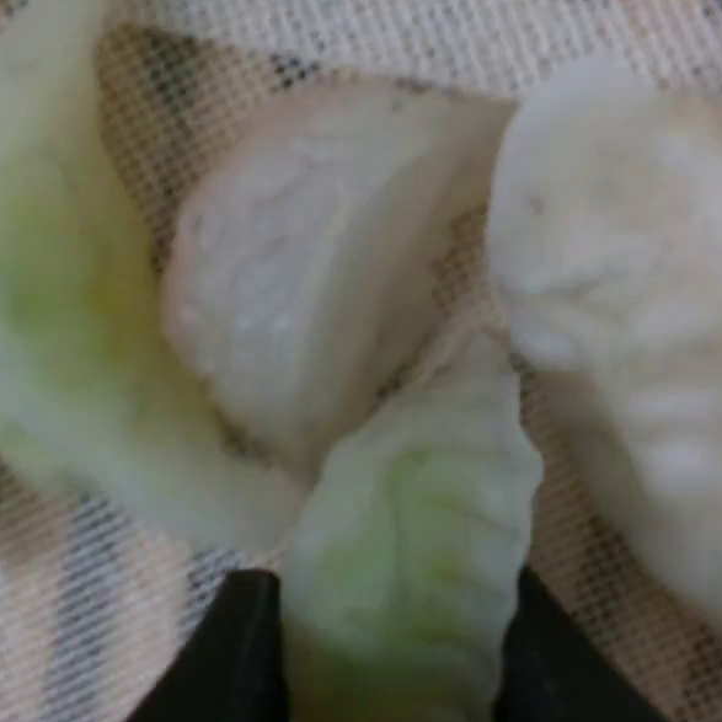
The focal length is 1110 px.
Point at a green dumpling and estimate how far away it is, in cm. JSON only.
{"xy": [406, 566], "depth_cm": 9.5}
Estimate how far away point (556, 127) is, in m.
0.111
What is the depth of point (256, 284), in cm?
10.6
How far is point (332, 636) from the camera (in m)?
0.096
